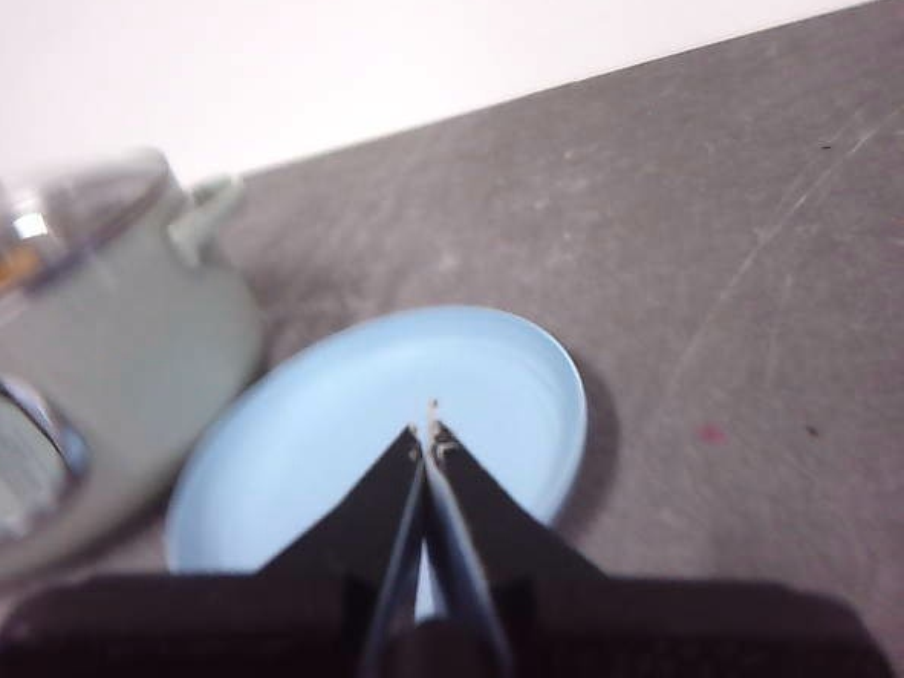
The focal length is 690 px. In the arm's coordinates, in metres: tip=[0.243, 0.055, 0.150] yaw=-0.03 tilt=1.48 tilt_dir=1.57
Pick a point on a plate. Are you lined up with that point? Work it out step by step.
Plate: at (303, 433)
Spot straight below the gripper: below the picture
Error right in the picture ≈ -0.109 m
Error up in the picture ≈ 0.195 m
Picture right, in the arm's axes = (cos(yaw), sin(yaw)) = (cos(-0.03), sin(-0.03)) = (1.000, -0.030)
Picture up, in the arm's axes = (-sin(yaw), cos(yaw)) = (0.030, 1.000)
Move = error right × picture right + error up × picture up = -0.109 × (1.000, -0.030) + 0.195 × (0.030, 1.000) = (-0.103, 0.198) m
Target = tip + move = (0.243, 0.055) + (-0.103, 0.198) = (0.140, 0.253) m
Distance to move = √((-0.103)² + 0.198²) = 0.223 m
Lined up (within 0.02 m)? 0.223 ≥ 0.02, so no
